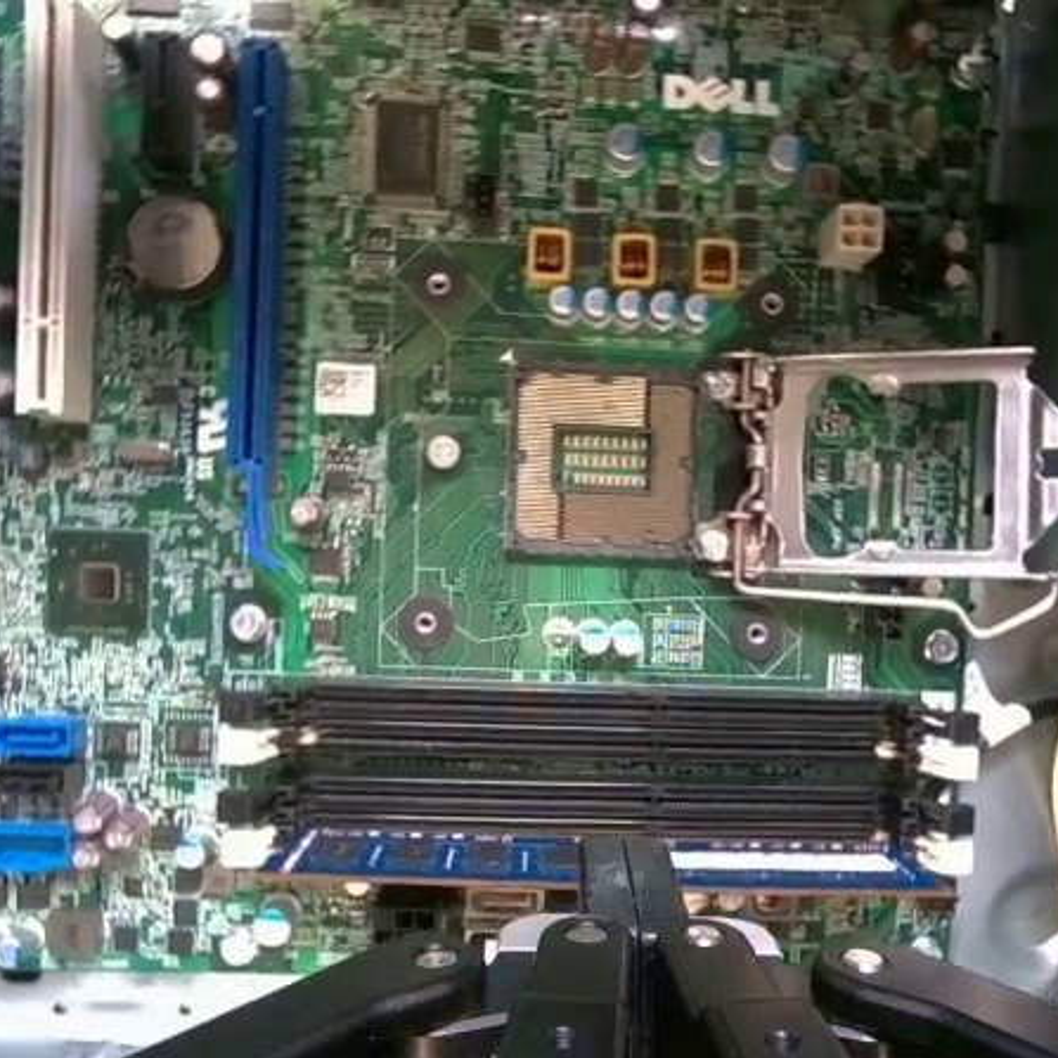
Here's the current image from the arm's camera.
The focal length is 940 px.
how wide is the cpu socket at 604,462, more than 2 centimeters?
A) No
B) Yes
B) Yes
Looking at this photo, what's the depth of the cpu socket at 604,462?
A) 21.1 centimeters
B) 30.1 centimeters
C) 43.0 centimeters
A) 21.1 centimeters
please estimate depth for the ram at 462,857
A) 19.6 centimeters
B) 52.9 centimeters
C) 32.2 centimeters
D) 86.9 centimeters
A) 19.6 centimeters
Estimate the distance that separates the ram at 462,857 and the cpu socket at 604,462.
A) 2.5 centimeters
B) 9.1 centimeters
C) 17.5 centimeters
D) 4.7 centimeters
B) 9.1 centimeters
